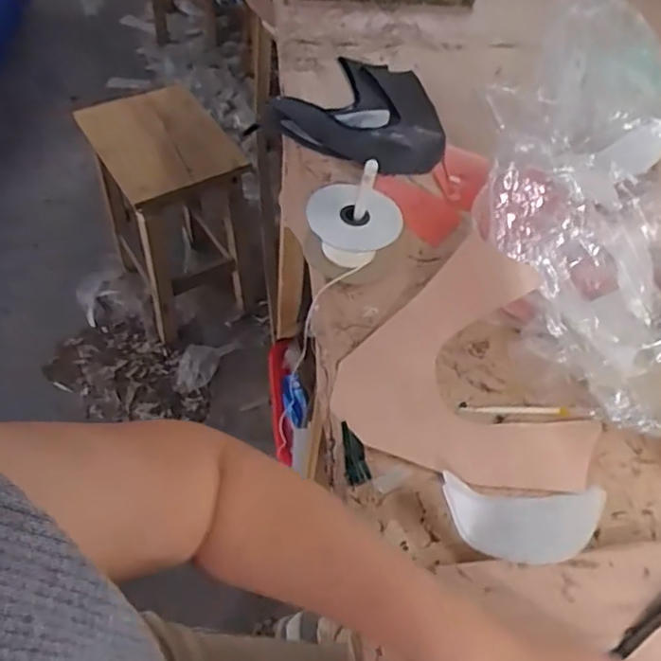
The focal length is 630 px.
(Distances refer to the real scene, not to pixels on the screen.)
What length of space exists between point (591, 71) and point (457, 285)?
0.319 metres

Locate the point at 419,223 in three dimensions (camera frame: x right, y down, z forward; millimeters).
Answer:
(94, -114, 662)

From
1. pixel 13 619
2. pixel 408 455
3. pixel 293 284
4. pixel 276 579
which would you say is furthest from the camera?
pixel 293 284

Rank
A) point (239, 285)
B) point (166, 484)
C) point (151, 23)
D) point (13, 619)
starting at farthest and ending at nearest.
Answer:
point (151, 23) > point (239, 285) > point (166, 484) > point (13, 619)

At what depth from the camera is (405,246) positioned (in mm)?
642

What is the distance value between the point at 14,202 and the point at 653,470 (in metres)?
1.675

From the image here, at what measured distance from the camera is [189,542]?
0.367 metres

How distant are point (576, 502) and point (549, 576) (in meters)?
0.075

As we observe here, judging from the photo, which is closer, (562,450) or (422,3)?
(562,450)

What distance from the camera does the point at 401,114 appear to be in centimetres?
77.5

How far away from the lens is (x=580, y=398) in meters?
0.537

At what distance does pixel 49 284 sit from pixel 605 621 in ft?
4.602

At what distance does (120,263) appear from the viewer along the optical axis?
4.990 feet

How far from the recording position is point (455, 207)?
68.2cm

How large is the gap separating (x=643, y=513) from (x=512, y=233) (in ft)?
0.801

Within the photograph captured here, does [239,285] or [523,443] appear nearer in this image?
[523,443]

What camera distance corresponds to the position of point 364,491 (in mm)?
489

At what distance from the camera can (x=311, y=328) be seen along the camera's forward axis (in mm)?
642

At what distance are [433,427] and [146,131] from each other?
938mm

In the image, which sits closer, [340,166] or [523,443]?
[523,443]

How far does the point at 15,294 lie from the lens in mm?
1488

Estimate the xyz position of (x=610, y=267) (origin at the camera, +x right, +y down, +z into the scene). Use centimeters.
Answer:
(24.4, -5.5, 54.7)

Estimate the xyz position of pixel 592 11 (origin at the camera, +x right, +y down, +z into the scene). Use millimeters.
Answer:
(273, -332, 653)
